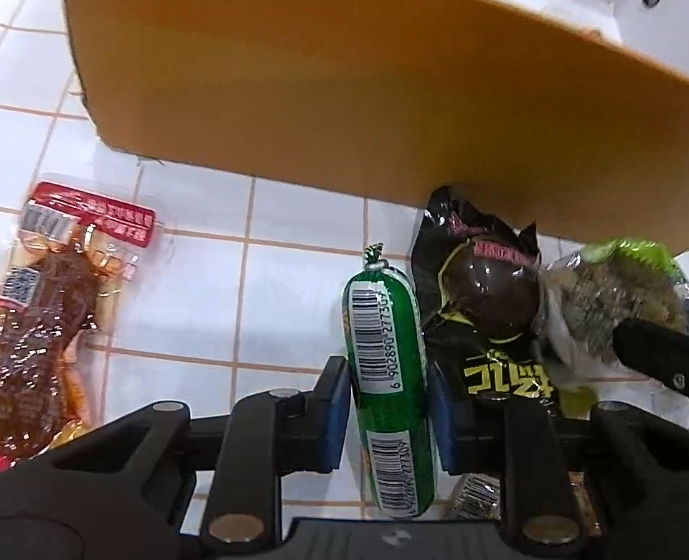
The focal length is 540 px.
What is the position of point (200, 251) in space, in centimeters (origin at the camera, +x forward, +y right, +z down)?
(20.3, -5.6, -1.0)

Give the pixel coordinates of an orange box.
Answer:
(394,111)

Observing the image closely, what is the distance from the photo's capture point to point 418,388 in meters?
0.143

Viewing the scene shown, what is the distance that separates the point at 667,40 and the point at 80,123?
0.331 metres

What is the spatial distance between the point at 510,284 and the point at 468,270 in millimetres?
16

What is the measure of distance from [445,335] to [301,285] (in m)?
0.059

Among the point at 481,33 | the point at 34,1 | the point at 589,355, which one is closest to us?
the point at 481,33

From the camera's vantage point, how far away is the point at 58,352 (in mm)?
164

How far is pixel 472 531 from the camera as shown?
0.062 meters

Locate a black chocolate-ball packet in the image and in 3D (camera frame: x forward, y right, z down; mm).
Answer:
(487, 298), at (181, 49, 7)

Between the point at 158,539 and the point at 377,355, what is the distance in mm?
89

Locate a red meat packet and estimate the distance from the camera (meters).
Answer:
(42, 327), 0.166 meters

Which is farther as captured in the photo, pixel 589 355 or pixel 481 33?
pixel 589 355

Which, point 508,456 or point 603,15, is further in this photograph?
point 603,15

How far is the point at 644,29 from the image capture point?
0.287 m

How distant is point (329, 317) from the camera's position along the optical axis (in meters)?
0.206

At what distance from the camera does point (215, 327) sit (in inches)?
7.68

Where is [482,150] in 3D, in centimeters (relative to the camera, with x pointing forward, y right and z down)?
(18.2, 4.9, -4.6)

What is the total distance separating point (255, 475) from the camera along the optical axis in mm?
77

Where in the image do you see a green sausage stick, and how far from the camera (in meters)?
(390,377), 0.141 meters

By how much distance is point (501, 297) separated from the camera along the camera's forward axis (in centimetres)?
18.1
